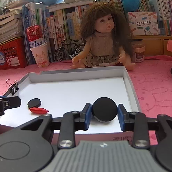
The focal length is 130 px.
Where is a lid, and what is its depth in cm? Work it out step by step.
Pixel: (104, 109)
Edges: (104, 96), (104, 122)
Size in the image = 122 − 96 = 26 px
Real size ≈ 2.8 cm
Distance from the camera = focal length × real size / size in the image = 130 × 2.8 / 26 = 14.0 cm
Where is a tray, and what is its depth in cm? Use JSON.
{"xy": [128, 80], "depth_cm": 29.4}
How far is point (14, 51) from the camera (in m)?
0.523
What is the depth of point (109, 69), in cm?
36.0
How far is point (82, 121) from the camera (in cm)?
9.3
